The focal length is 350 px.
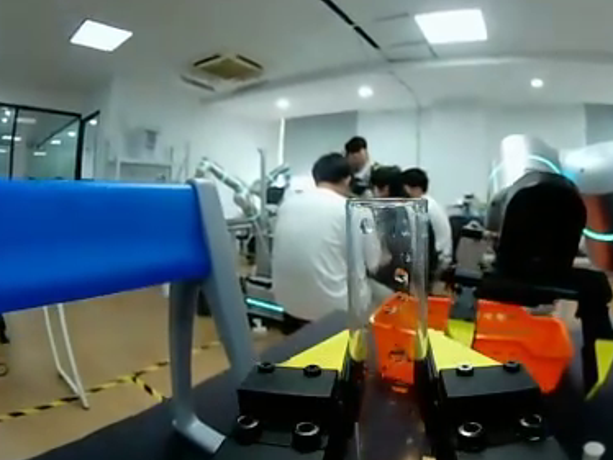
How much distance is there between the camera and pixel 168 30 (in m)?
2.861

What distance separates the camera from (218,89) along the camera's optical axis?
4759 millimetres

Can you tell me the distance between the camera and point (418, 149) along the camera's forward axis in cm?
496.6

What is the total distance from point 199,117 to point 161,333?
3693 millimetres

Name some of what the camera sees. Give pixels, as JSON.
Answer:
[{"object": "glass test tube", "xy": [390, 285]}]

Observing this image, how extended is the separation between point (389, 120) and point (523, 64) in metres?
2.522

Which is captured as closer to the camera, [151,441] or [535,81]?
[151,441]

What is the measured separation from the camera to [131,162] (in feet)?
13.501

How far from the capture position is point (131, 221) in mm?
208

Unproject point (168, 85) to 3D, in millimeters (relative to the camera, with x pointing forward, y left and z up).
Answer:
(4505, 2122, 2004)

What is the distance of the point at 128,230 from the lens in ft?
0.672

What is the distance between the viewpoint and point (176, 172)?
4.848 metres

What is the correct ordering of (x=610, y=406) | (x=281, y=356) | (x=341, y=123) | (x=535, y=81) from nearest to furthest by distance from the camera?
(x=610, y=406) < (x=281, y=356) < (x=535, y=81) < (x=341, y=123)

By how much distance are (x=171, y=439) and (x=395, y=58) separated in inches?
158.41

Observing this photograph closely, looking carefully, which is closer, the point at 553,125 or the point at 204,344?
the point at 204,344

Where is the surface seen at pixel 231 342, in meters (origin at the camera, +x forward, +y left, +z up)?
(0.252, 0.059, -0.085)

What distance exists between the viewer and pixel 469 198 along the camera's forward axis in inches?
147.40

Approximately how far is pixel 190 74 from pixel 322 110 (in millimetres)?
2302
